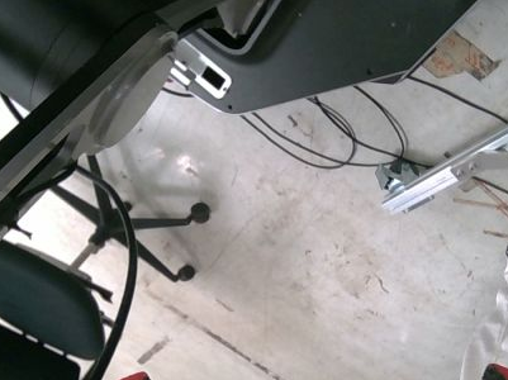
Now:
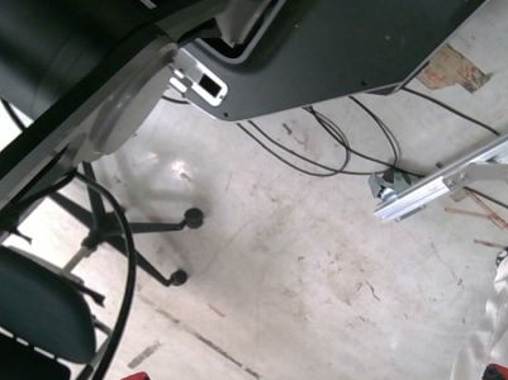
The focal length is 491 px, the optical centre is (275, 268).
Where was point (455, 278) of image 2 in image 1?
[465, 269]
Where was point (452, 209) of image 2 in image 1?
[461, 200]
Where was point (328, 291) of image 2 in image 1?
[336, 285]
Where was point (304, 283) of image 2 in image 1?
[312, 276]
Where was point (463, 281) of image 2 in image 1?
[472, 273]
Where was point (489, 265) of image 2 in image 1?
[499, 256]
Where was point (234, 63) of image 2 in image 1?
[238, 55]
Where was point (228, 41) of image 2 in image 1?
[231, 31]
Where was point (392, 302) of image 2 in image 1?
[400, 294]
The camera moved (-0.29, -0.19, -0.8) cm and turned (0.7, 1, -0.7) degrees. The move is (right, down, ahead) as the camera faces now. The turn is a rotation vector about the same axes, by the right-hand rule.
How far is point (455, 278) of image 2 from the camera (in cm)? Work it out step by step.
Same point in image 1: (465, 269)
Lens distortion: small
Without the rotation = (465, 269) rotated by (-0.7, -1, 0.7) degrees = (455, 277)
Shift in y = 277 - 278 = -1 px, too small to triangulate
Estimated depth: about 146.5 cm
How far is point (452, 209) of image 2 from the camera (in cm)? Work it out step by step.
Same point in image 1: (461, 200)
Lens distortion: small
Without the rotation = (461, 200) rotated by (-0.7, -1, 0.7) degrees = (452, 209)
Shift in x = 452 - 452 = 0 px, too small to triangulate
Estimated depth: about 128.5 cm
